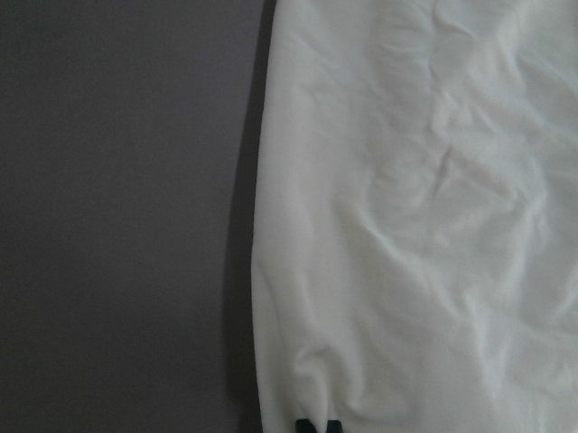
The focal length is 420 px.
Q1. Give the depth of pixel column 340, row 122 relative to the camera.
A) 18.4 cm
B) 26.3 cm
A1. A

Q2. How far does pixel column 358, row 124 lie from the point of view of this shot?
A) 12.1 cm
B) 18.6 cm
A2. B

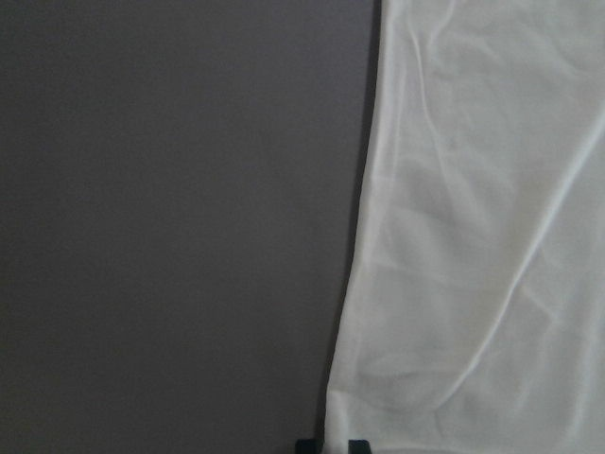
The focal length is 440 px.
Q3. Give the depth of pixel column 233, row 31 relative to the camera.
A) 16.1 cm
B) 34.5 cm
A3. A

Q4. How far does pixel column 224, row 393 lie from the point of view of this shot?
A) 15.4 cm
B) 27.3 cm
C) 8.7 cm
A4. A

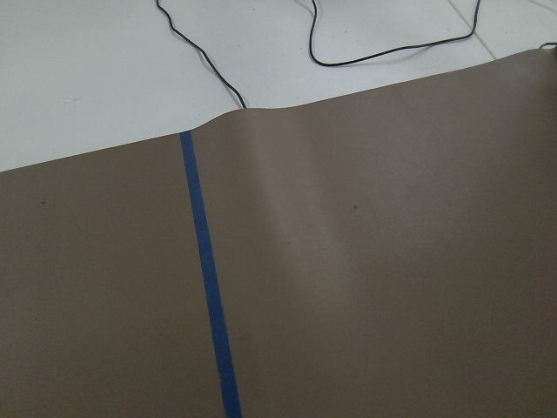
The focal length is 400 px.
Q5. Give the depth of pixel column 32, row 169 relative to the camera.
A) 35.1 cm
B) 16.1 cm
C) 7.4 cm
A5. A

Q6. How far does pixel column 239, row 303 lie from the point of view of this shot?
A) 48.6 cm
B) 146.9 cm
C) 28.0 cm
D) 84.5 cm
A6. C

